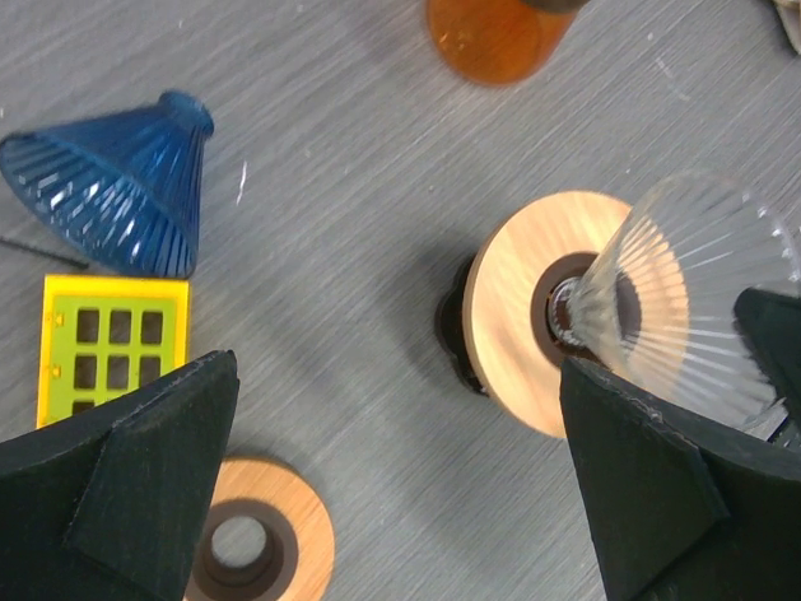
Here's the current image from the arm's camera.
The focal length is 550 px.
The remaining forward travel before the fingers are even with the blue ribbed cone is 9.8 cm.
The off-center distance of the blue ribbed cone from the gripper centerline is 11.9 cm left.
